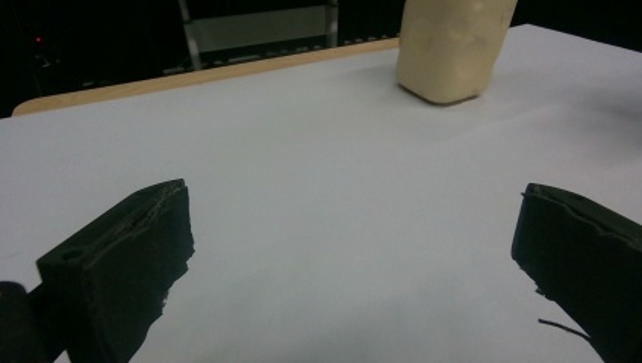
Please tell me the depth of the cup at pixel [455, 46] as seen from the camera.
302 mm
Estimate the camera's range to point [389, 186].
244 mm
Which object lies further away from the lens, point [335, 70] or point [373, 266]?
Point [335, 70]
Q: distance between point [373, 266] and the cup at pixel [455, 46]?
228 mm
How much distance separates the camera from point [327, 189]?
241 mm
